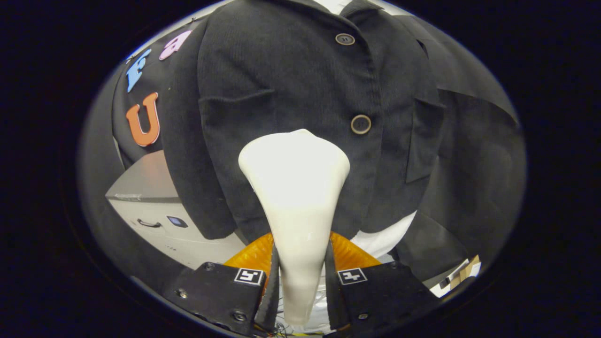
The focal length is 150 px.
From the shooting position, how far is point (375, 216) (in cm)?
20.3

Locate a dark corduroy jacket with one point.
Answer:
(291, 89)

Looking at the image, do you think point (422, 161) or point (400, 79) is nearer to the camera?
point (400, 79)

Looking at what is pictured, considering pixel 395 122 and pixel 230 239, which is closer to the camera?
pixel 395 122

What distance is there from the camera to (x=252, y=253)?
88 mm

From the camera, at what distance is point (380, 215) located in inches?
8.01

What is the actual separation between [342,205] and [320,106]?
0.129 m

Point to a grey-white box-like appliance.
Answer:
(155, 206)

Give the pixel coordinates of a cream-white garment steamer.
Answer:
(296, 188)

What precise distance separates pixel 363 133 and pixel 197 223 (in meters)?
0.239

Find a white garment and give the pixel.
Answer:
(383, 237)

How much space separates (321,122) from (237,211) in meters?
0.137

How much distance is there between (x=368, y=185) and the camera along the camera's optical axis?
0.565 feet

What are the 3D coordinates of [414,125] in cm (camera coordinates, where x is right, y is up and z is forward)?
(14.9, 7.1, 15.7)

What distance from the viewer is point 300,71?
0.113m

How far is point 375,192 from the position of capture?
0.188 meters

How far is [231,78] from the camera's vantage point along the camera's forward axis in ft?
0.339

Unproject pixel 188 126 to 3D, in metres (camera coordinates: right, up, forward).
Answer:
(-0.115, 0.050, 0.110)

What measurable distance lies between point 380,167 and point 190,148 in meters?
0.221

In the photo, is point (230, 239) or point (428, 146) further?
point (230, 239)

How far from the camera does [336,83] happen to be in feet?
0.397
